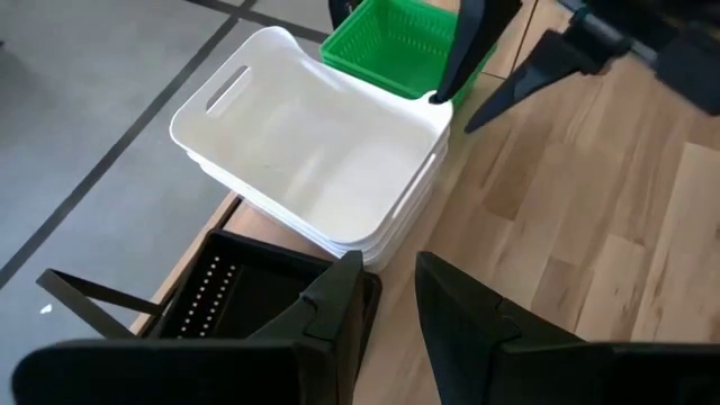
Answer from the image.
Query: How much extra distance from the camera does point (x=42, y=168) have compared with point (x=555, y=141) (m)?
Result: 1.20
